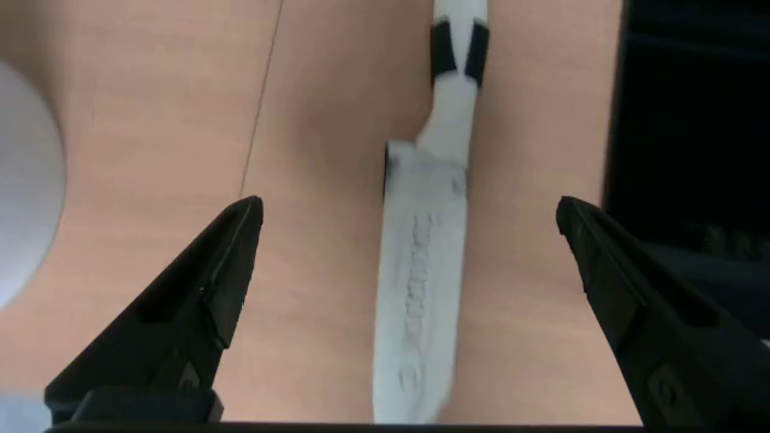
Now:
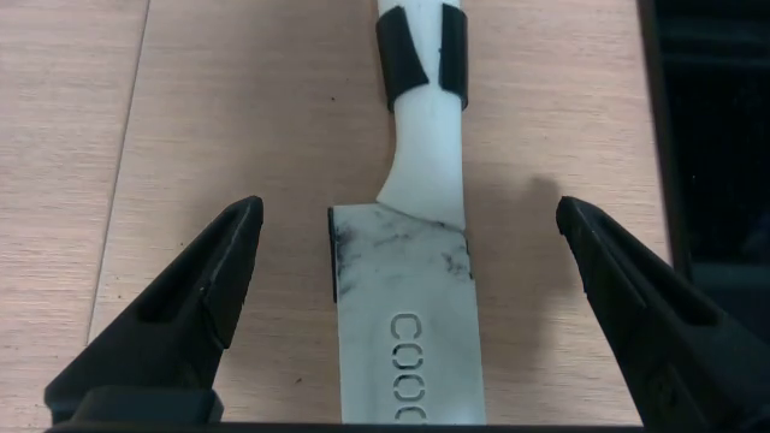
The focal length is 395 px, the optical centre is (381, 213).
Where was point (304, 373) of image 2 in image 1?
[358, 246]
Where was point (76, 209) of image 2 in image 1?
[227, 130]
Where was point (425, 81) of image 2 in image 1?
[456, 69]
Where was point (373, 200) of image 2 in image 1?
[414, 139]
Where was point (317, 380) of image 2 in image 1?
[365, 251]
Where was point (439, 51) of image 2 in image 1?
[467, 54]
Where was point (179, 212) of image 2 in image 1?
[290, 138]
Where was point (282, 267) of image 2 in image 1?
[351, 180]
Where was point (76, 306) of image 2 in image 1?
[226, 188]
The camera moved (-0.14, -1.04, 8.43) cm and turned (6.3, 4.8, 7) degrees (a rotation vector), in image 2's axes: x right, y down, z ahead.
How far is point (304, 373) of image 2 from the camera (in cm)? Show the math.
In image 1: (358, 246)
Lens distortion: small
With the camera's turn undone = (358, 246) rotated by (-6.3, -4.8, -7) degrees = (331, 295)
Shift in y = 295 - 373 = -78 px
Pixels from centre = 295 - 213 = 82 px
Depth = (focal length × move down - pixels from centre × move ahead) / shift = (395 × (-1.04) - 82 × 8.43) / (-78) = (-410.8 - 691.26) / (-78) = -1102.06 / (-78) = 14.1 cm
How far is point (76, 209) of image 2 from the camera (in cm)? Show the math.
In image 1: (227, 130)
Lens distortion: small
With the camera's turn undone = (227, 130) rotated by (-6.3, -4.8, -7) degrees = (183, 194)
Shift in x = 183 - 76 = 107 px
Pixels from centre = 183 - 381 = -198 px
Depth = (focal length × move right - pixels from centre × move ahead) / shift = (395 × (-0.14) - (-198) × 8.43) / 107 = (-55.3 - (-1669.14)) / 107 = 1613.84 / 107 = 15.1 cm
